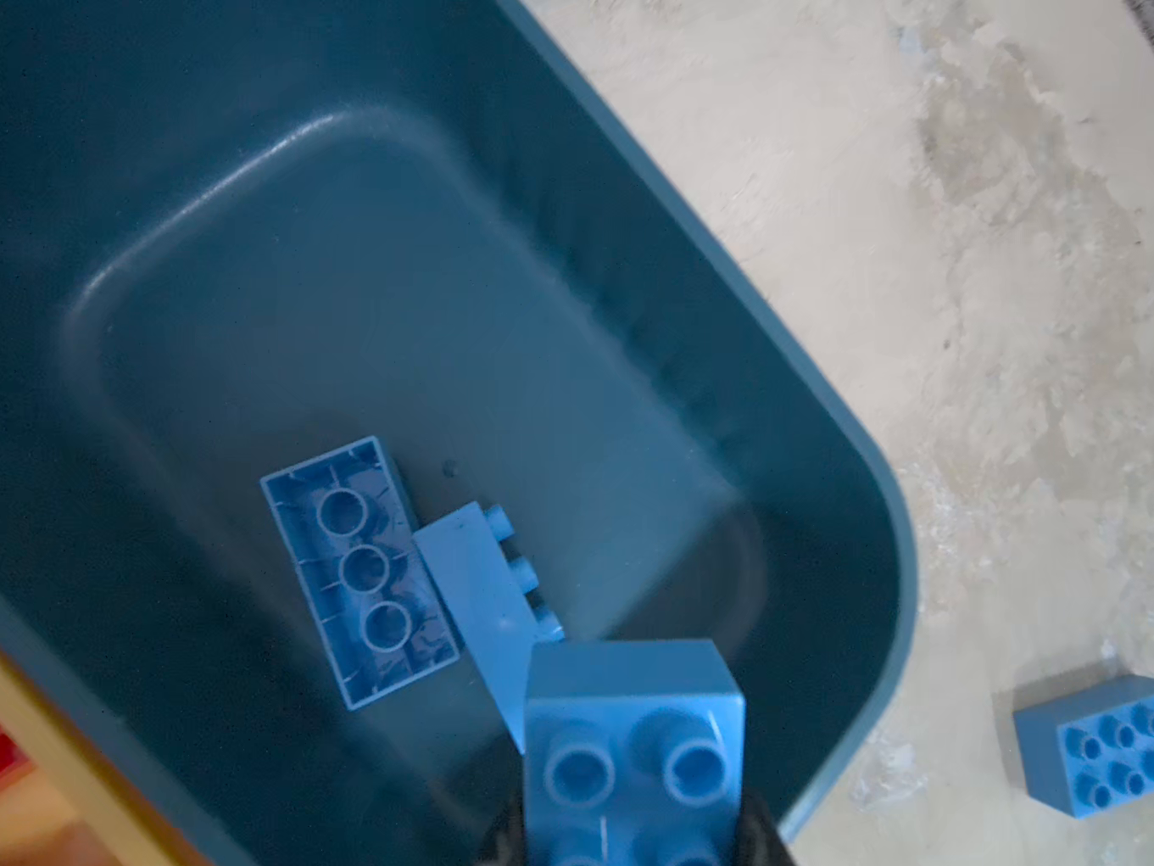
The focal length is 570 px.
**If the gripper traveled in a straight line from the camera to each object, which trip would be shorter, the light blue lego near x=338, y=506 or the studs-up blue lego near x=632, y=761?**
the studs-up blue lego

**Which way in the image should the studs-up blue lego near x=632, y=761 be dragged so it ends up nearer the light blue lego near x=338, y=506, left or right?**
left

**If someone wrongly assumed the studs-up blue lego near x=632, y=761 and the light blue lego near x=338, y=506 were equally far from the camera, would they underestimate or overestimate how big the light blue lego near x=338, y=506 is compared with the studs-up blue lego near x=632, y=761?**
underestimate

**If the image were rotated 180 degrees, which side of the light blue lego near x=338, y=506 would the studs-up blue lego near x=632, y=761 be on, right or left?**
left

**If you spun the picture half a turn, which of the light blue lego near x=338, y=506 or the studs-up blue lego near x=632, y=761 would sit higher in the frame?**
the studs-up blue lego

